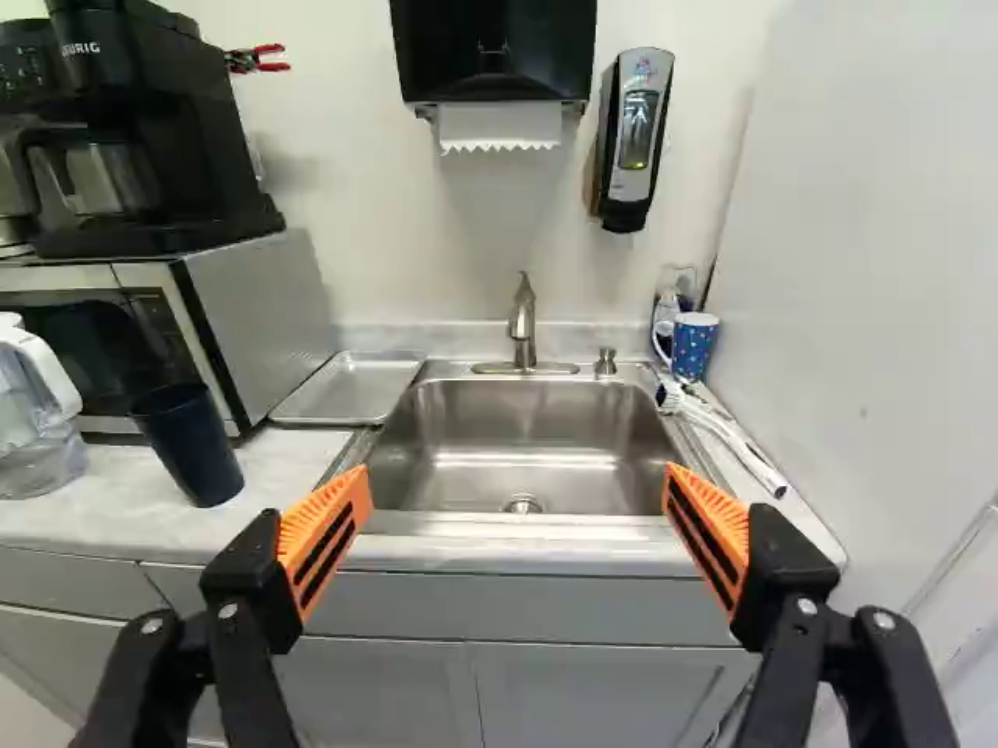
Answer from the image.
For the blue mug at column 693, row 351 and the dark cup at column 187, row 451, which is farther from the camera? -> blue mug
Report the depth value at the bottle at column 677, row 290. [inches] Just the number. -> 33.6
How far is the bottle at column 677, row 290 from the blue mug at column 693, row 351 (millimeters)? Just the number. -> 162
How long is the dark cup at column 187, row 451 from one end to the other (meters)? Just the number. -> 0.178
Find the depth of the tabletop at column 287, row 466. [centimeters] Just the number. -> 59.9
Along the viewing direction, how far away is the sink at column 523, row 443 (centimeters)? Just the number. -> 91.4
